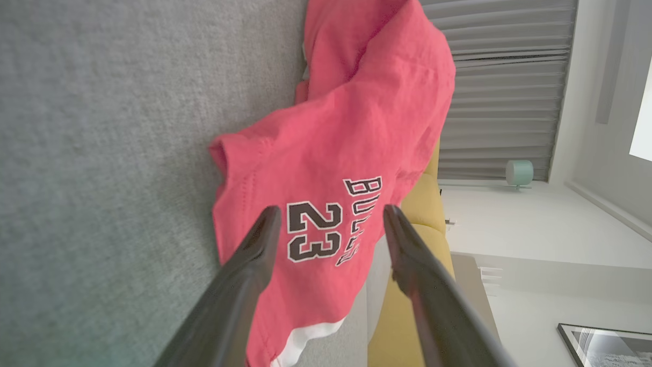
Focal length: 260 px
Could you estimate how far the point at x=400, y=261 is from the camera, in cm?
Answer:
From the viewpoint of this photo, the point at x=400, y=261 is 8.3 centimeters away.
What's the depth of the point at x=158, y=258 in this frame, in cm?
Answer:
The range from the camera to the point at x=158, y=258 is 11.2 centimeters.
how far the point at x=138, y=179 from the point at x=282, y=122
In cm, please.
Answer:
A string stretched from the point at x=138, y=179 to the point at x=282, y=122 would measure 7.2 centimeters.
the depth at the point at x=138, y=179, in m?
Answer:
The point at x=138, y=179 sits 0.104 meters from the camera.
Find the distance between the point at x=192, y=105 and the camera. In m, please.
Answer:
Along the camera's viewing axis, the point at x=192, y=105 is 0.130 meters out.
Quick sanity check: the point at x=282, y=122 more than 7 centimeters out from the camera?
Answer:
yes
